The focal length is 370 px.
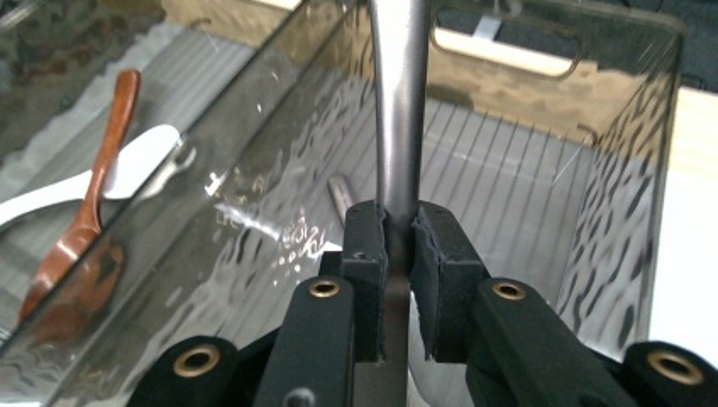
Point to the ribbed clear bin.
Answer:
(627, 195)

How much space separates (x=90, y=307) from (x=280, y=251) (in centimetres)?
9.0

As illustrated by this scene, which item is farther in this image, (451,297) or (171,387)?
(451,297)

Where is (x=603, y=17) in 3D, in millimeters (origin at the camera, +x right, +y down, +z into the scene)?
(120, -92, 178)

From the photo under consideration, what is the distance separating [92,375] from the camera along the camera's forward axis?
0.519 feet

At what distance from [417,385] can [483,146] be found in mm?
145

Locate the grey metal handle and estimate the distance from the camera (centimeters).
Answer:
[400, 109], 7.9 centimeters

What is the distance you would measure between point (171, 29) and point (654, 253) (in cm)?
35.8

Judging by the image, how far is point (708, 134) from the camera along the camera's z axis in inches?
8.46

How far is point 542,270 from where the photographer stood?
0.631 feet

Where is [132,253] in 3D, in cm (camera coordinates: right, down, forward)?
(-9.3, 2.0, 15.0)

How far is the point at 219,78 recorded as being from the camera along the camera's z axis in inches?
10.93

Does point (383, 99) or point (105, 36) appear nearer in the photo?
point (383, 99)

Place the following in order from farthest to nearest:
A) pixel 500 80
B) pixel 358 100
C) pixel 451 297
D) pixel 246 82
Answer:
pixel 358 100
pixel 500 80
pixel 246 82
pixel 451 297

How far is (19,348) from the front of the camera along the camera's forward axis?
0.121m

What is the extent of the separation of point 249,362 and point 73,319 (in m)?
0.118

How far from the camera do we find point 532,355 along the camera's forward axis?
0.176 feet

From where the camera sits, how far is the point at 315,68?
221mm

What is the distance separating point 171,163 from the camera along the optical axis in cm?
15.2
